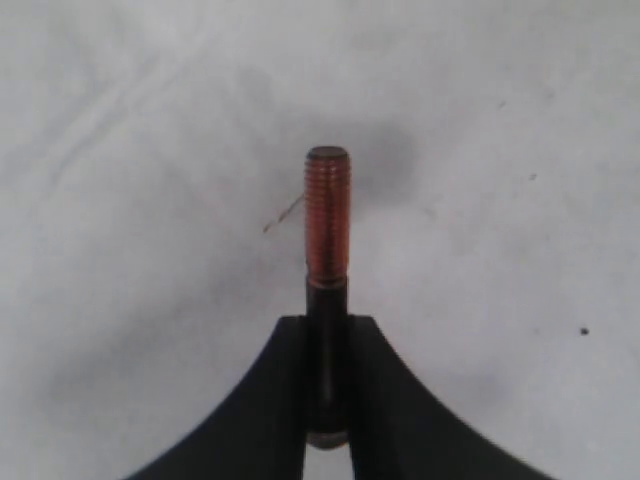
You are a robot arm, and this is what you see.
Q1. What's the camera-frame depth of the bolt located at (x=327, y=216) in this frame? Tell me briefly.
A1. 0.107 m from the camera.

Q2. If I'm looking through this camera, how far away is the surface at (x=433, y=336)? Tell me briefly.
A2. It's 0.177 m away.

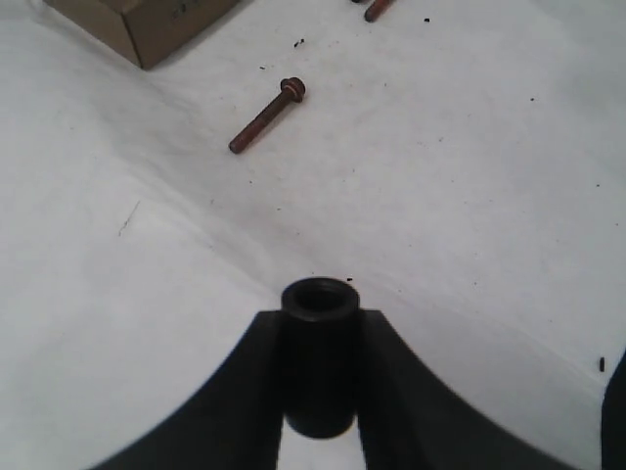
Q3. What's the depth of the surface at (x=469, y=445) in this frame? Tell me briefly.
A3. 0.064 m from the camera.

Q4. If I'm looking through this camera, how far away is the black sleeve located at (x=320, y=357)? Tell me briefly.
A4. It's 0.104 m away.

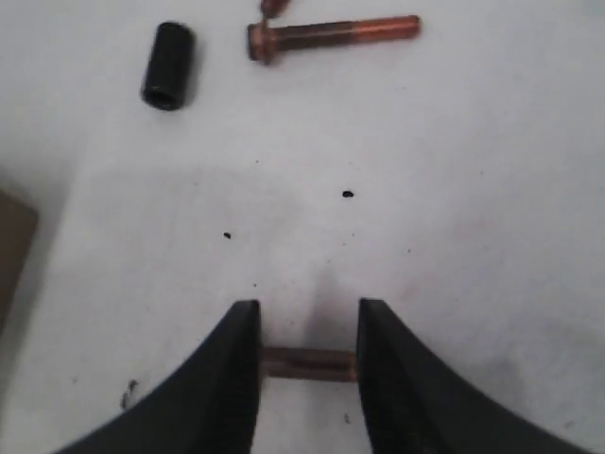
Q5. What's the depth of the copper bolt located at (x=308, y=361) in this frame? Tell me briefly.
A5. 0.166 m from the camera.

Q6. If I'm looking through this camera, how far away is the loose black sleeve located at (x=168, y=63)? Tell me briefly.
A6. It's 0.213 m away.

